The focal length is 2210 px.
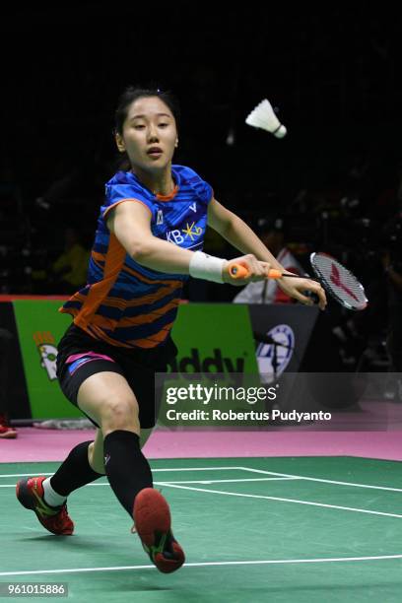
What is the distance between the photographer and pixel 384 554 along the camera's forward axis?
8.23m

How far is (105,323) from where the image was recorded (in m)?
7.82

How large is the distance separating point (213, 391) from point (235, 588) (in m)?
11.9

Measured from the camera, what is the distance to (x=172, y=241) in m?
7.60

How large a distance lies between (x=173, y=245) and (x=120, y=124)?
106cm

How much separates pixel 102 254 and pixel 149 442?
914 cm

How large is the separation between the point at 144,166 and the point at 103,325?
62 centimetres

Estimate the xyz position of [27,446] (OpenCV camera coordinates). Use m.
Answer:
(-1.26, 1.05, 15.99)

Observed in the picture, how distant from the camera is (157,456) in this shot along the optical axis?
15030 millimetres

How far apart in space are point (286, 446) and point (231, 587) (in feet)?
31.5

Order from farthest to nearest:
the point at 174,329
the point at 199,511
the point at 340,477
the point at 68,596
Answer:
the point at 174,329 → the point at 340,477 → the point at 199,511 → the point at 68,596

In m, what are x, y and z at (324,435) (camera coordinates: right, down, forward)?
(1.02, 1.10, 18.26)

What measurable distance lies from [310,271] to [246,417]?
6.92 metres

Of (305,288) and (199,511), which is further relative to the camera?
(199,511)

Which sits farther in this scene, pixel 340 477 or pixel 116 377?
pixel 340 477

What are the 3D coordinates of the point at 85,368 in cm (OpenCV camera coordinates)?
(-40, 23, 762)

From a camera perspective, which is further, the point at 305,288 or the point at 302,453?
the point at 302,453

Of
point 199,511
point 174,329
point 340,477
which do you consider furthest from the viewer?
point 174,329

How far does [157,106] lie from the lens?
764cm

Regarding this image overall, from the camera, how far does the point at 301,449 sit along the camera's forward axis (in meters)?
16.2

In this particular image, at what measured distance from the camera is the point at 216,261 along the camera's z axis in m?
6.57

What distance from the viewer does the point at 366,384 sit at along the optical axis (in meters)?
23.4

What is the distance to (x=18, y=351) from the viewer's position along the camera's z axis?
721 inches
